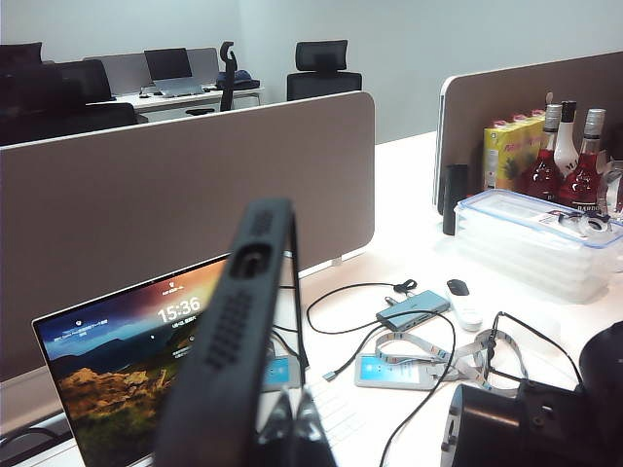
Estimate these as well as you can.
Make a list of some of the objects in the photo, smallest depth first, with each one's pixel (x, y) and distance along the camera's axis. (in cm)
laptop: [113, 360], 51.6 cm
blue ID badge: [371, 371], 63.7 cm
grey lanyard: [431, 366], 63.8 cm
clear plastic storage box: [569, 254], 73.7 cm
blue rectangular device: [426, 301], 77.0 cm
red liquor bottle: [579, 189], 90.8 cm
red liquor bottle: [543, 179], 97.5 cm
white bottle: [566, 154], 97.8 cm
black cylinder: [457, 175], 99.0 cm
yellow drink carton: [503, 142], 99.3 cm
yellow drink carton: [531, 126], 102.2 cm
black office chair: [46, 101], 174.3 cm
black office chair: [91, 77], 179.8 cm
black office chair: [18, 54], 244.9 cm
black office chair: [322, 64], 252.3 cm
black office chair: [227, 55], 400.7 cm
laptop: [169, 69], 407.5 cm

